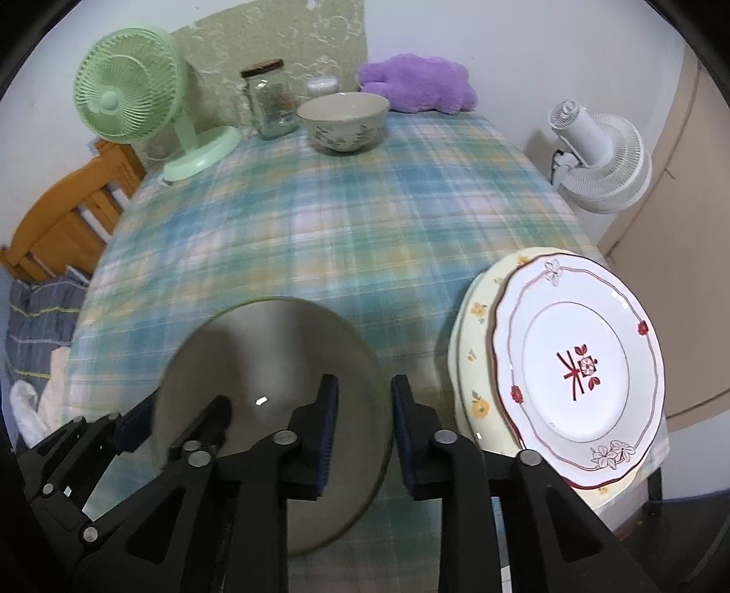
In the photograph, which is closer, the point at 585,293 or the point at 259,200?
the point at 585,293

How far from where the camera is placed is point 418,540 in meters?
0.141

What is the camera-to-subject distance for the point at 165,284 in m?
0.260

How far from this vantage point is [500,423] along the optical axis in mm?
138

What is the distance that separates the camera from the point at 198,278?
0.851 feet

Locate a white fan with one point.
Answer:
[598, 159]

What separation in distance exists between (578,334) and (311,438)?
0.702 ft

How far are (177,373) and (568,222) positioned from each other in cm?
41.7

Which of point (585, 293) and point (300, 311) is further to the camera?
point (585, 293)

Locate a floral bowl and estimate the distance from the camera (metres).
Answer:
[345, 121], 0.276 metres

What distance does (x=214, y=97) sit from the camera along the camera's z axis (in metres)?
0.390

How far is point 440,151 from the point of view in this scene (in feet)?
1.137

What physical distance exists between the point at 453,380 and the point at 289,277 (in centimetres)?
16.8

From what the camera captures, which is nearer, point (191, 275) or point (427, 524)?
point (427, 524)

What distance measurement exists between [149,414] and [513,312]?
231 mm

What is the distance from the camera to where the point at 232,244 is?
10.98 inches

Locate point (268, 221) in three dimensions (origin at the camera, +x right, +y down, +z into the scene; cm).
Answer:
(-10.6, -10.2, 29.2)

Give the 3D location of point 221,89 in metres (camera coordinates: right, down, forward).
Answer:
(-0.287, -0.451, 0.379)

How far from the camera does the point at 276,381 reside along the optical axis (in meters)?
0.158
